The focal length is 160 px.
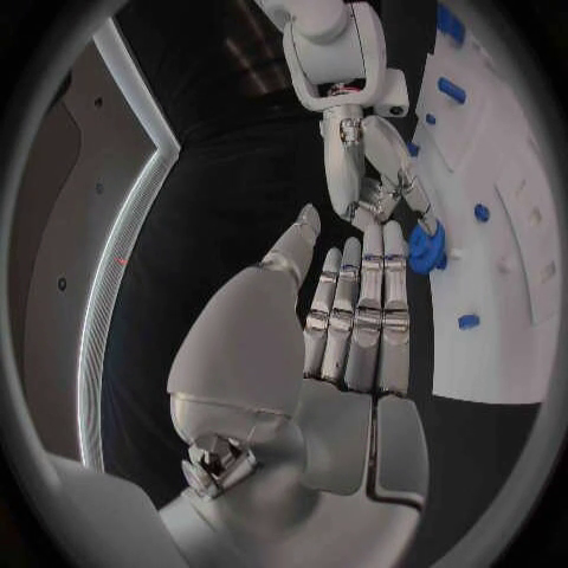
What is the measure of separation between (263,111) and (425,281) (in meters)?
1.49

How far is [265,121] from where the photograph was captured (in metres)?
1.09

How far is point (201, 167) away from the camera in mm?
1015

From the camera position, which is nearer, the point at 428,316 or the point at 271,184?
the point at 428,316

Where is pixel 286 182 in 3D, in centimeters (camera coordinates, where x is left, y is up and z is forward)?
(-0.2, 43.8, 80.4)

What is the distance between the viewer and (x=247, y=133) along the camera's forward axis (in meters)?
1.08

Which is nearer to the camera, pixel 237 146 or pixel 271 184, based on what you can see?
pixel 271 184

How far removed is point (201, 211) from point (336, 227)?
74.5cm

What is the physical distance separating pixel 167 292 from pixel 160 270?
152 mm

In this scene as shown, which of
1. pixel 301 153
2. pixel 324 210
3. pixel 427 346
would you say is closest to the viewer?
pixel 427 346

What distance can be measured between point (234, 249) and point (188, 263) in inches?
10.18

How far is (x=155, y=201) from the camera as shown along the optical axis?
3.271 feet

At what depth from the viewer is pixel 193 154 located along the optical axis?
44.48 inches

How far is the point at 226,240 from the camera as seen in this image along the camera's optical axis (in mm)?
734

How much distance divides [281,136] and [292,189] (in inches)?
20.14

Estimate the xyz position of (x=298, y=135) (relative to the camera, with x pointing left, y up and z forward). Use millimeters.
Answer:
(-86, 845, 960)

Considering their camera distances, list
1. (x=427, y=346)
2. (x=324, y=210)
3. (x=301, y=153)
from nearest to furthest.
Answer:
(x=427, y=346) < (x=324, y=210) < (x=301, y=153)

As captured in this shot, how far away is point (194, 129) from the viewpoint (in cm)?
110.0

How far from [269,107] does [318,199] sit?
3.089 feet

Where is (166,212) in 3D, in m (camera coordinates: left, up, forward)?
(0.840, 0.408, 0.910)

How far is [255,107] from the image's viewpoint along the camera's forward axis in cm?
102.7

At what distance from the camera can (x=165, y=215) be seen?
899 mm

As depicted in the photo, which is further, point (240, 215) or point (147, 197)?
point (147, 197)
